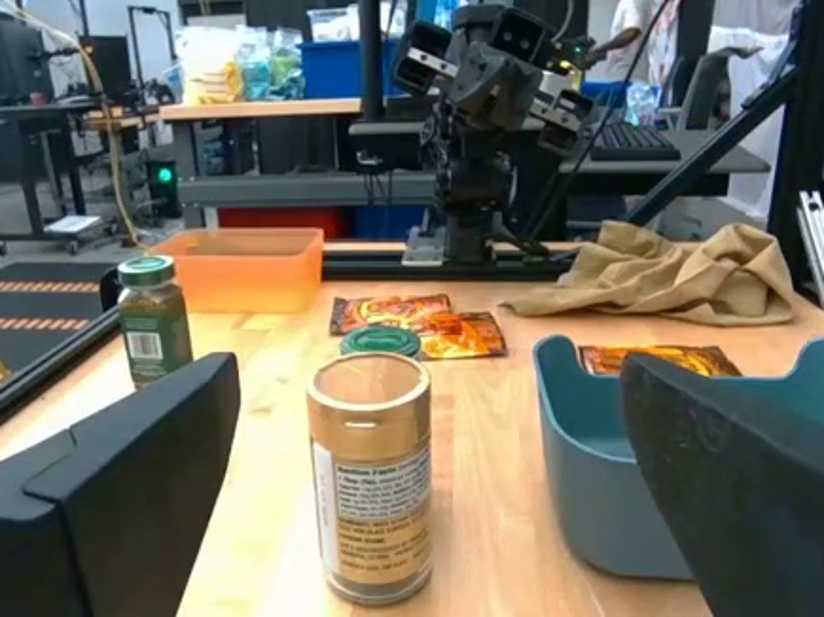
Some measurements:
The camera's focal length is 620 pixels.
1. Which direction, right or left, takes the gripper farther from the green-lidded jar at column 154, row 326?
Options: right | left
right
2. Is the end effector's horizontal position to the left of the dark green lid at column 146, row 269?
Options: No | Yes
No
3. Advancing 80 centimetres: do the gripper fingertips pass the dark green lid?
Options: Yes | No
Yes
